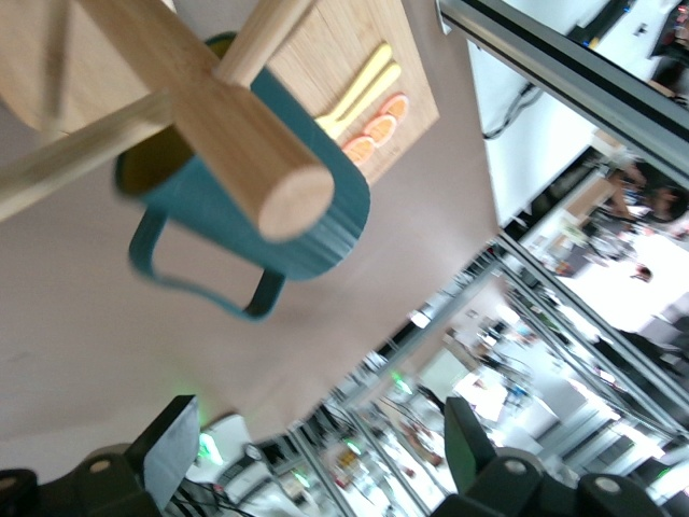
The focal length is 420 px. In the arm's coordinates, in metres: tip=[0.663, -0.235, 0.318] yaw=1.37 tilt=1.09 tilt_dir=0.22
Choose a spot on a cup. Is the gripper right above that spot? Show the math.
Cup: at (323, 232)
Going straight down, the gripper lands at: (54, 54)
Error right in the picture: about 0.048 m
Error up in the picture: about 0.019 m (measured parallel to the ground, though from here the point appears below the landing spot)
Picture right, in the arm's axes = (cos(yaw), sin(yaw)) = (cos(1.37), sin(1.37)) = (0.199, 0.980)
Picture up, in the arm's axes = (-sin(yaw), cos(yaw)) = (-0.980, 0.199)
Move = error right * picture right + error up * picture up = 0.048 * (0.199, 0.980) + 0.019 * (-0.980, 0.199) = (-0.009, 0.051) m
Target = tip + move = (0.663, -0.235) + (-0.009, 0.051) = (0.654, -0.184) m
Distance to move = sqrt((-0.009)^2 + 0.051^2) = 0.052 m
Lined up (within 0.02 m)? 0.052 >= 0.02, so no
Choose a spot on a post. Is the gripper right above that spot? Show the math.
Post: at (215, 120)
Going straight down, the gripper lands at: (54, 54)
Error right in the picture: about 0.018 m
Error up in the picture: about 0.099 m (measured parallel to the ground, though from here the point appears below the landing spot)
Picture right, in the arm's axes = (cos(yaw), sin(yaw)) = (cos(1.37), sin(1.37)) = (0.199, 0.980)
Picture up, in the arm's axes = (-sin(yaw), cos(yaw)) = (-0.980, 0.199)
Move = error right * picture right + error up * picture up = 0.018 * (0.199, 0.980) + 0.099 * (-0.980, 0.199) = (-0.093, 0.037) m
Target = tip + move = (0.663, -0.235) + (-0.093, 0.037) = (0.570, -0.198) m
Distance to move = sqrt((-0.093)^2 + 0.037^2) = 0.100 m
Lined up (within 0.02 m)? 0.100 >= 0.02, so no
